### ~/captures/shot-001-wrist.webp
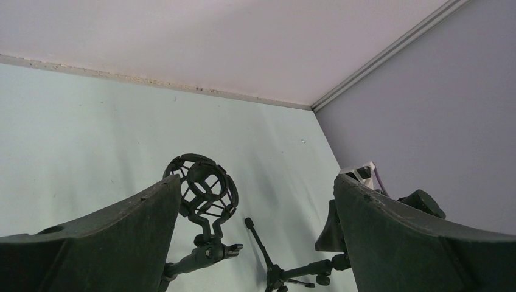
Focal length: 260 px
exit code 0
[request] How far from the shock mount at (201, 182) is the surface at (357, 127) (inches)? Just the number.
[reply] 30.1
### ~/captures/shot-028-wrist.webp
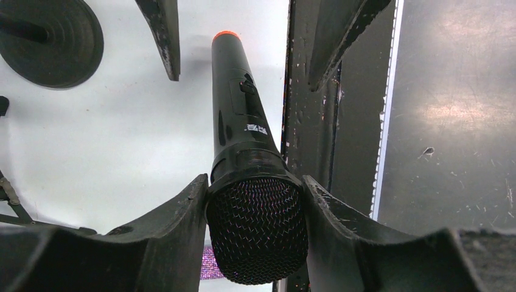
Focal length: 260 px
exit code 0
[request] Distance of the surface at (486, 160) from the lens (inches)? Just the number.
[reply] 13.5
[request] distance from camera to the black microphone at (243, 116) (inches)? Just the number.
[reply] 6.0
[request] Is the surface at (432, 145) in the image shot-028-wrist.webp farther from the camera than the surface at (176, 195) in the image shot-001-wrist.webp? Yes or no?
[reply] yes
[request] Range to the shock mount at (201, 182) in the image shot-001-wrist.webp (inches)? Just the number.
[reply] 11.8
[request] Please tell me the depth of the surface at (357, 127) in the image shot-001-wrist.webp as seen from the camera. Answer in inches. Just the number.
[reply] 36.7
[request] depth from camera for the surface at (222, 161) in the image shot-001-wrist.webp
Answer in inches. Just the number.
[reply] 23.1
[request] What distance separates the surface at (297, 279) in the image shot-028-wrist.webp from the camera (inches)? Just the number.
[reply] 14.3
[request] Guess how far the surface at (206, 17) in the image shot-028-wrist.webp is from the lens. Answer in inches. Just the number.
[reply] 11.8
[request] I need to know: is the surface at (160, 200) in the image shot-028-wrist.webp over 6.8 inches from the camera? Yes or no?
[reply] yes
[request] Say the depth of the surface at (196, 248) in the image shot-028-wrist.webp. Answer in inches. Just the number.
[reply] 4.4
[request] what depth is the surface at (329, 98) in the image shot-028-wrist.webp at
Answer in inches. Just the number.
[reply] 12.6
